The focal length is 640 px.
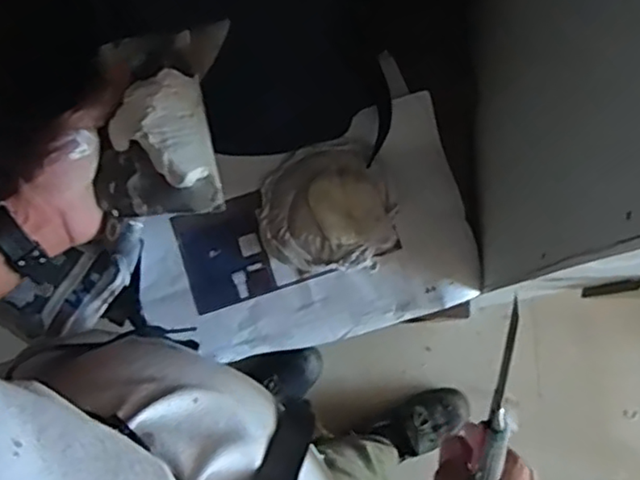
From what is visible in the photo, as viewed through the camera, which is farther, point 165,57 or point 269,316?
point 269,316

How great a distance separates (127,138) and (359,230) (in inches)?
18.13

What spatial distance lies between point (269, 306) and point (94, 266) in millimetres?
255

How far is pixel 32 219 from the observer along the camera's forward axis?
1.507 ft

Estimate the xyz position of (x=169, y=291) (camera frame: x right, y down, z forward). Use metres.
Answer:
(-0.216, 0.073, 0.932)

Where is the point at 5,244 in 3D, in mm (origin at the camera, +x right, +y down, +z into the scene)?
(-222, 2, 458)

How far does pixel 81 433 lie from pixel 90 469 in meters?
0.018

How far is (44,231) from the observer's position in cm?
46.5

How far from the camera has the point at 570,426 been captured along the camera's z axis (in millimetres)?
1414

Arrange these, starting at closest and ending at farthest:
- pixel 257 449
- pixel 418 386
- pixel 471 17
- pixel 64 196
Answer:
pixel 257 449 < pixel 64 196 < pixel 471 17 < pixel 418 386

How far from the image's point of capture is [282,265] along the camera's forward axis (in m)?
0.925

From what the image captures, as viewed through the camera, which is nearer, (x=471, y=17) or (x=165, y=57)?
(x=165, y=57)

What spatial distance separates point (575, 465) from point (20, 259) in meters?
1.290

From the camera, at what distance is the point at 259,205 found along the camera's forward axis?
95.1 cm

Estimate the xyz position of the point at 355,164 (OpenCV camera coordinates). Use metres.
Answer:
(0.050, -0.106, 0.905)

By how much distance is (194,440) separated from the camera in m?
0.349

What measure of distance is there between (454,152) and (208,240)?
1.263ft

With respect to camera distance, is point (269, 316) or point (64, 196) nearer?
point (64, 196)

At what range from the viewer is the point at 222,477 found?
340 millimetres

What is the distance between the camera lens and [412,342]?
54.03 inches

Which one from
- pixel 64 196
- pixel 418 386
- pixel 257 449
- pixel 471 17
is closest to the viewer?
pixel 257 449

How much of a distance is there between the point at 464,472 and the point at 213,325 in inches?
21.69

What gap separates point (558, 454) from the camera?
140.8 cm
